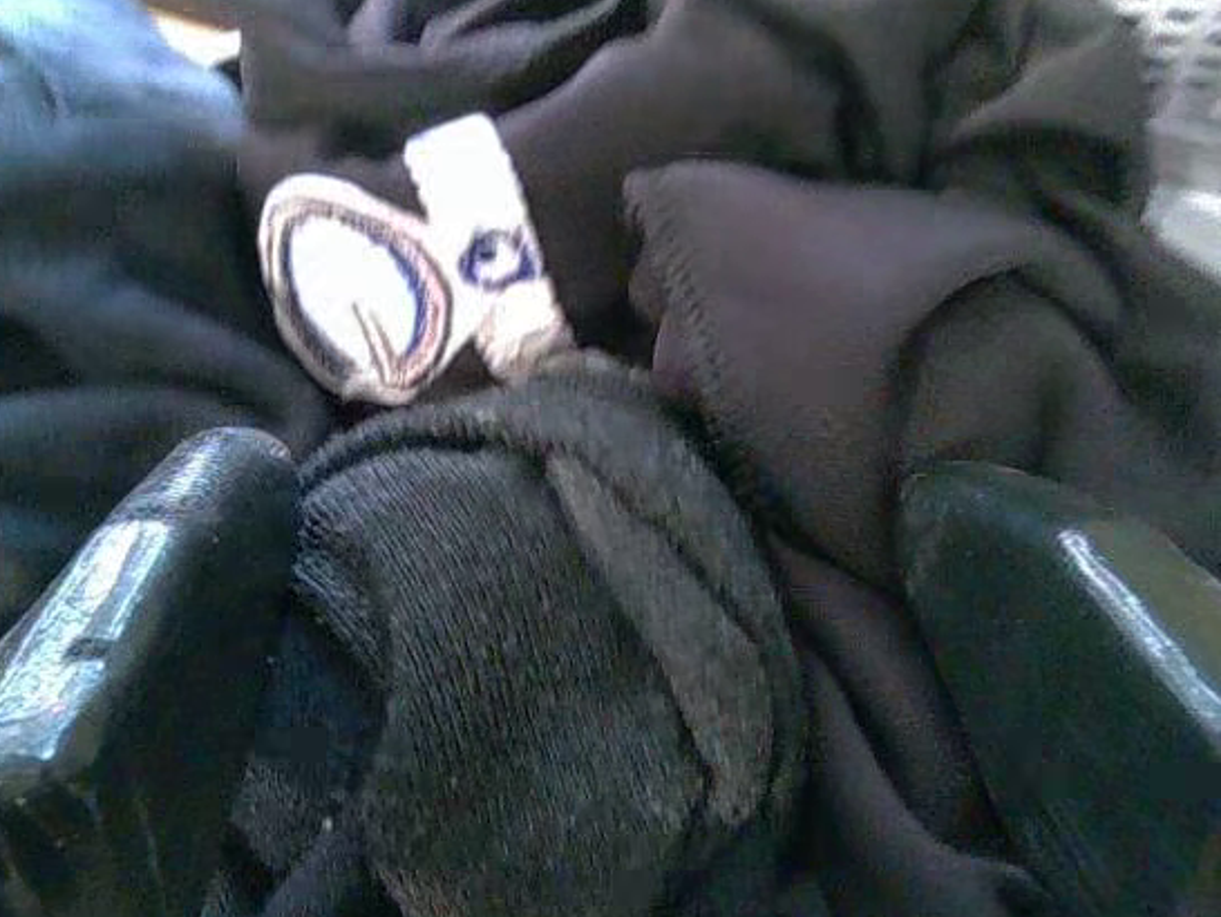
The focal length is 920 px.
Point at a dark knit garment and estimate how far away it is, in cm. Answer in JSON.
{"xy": [537, 584], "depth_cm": 8.7}
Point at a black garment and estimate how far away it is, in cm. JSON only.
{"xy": [30, 305], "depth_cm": 14.0}
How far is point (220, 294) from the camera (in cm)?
16.1
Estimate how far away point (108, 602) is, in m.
0.065
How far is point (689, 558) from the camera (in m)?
0.090
